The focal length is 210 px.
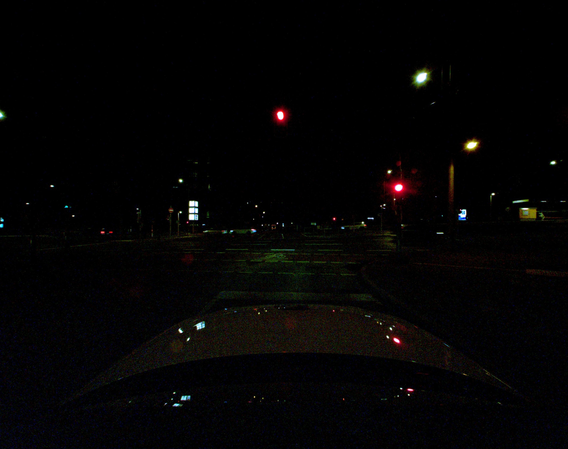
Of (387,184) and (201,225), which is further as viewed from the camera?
(201,225)

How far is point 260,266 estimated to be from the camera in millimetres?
7914

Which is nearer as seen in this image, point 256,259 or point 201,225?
point 256,259

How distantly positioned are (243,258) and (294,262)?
2.52m

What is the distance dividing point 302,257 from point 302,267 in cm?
237

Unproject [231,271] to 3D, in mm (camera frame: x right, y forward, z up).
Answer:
(-1861, 6994, -1566)

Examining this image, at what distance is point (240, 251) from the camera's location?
12715 mm

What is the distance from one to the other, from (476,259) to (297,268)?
700 centimetres

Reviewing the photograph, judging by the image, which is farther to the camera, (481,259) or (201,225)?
(201,225)

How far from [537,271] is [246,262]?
9141 mm

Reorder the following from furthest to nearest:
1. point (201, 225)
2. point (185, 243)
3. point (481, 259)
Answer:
point (201, 225), point (185, 243), point (481, 259)

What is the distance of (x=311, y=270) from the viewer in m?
7.35

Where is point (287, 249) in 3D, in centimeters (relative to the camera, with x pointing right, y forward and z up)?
(-3, 1383, -166)

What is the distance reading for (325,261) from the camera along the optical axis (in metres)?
9.09

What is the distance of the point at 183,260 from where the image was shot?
947cm

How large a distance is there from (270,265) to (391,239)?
1456cm

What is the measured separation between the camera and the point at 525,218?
104ft

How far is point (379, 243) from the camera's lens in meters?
16.9

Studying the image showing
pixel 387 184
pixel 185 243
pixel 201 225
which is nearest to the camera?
pixel 185 243

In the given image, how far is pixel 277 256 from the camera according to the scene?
10453mm

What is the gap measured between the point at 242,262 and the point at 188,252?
17.6ft

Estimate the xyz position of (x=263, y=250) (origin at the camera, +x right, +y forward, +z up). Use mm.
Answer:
(-1518, 13259, -1653)

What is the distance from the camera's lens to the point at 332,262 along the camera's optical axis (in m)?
8.81
